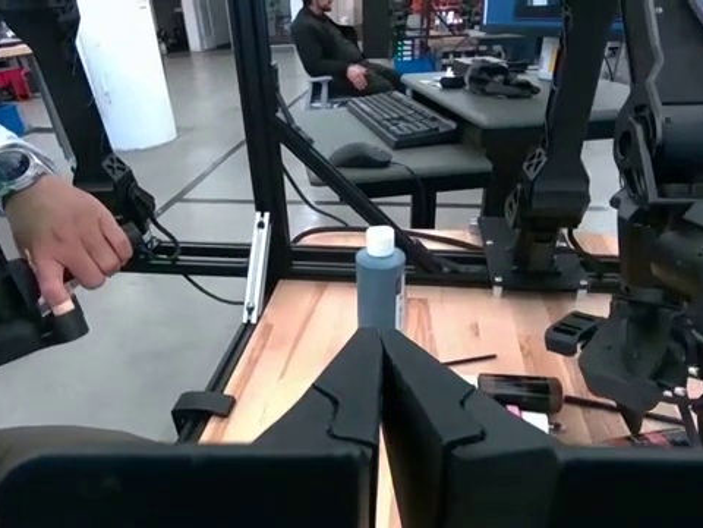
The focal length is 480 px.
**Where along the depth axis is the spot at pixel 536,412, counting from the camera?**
Maybe 44.8 cm.

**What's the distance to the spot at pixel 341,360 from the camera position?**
Its depth is about 8.6 cm.

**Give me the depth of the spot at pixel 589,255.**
Roughly 67.1 cm.

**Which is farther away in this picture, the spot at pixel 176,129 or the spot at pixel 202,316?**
The spot at pixel 176,129 is further.

